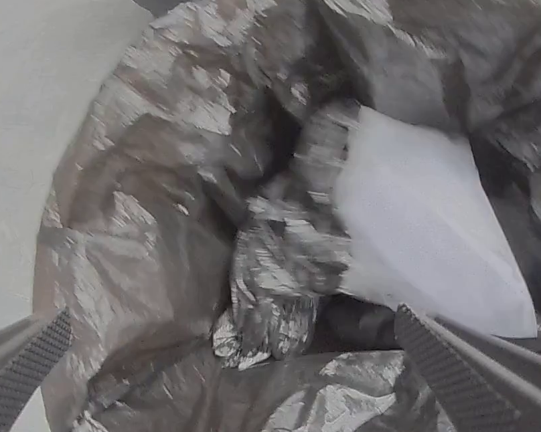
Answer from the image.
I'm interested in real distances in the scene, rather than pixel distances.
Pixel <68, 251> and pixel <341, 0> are 0.13 m apart.
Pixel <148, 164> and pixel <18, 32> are 0.71 m apart.
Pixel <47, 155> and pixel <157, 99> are 0.44 m apart.
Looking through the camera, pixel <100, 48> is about 0.46 m away.
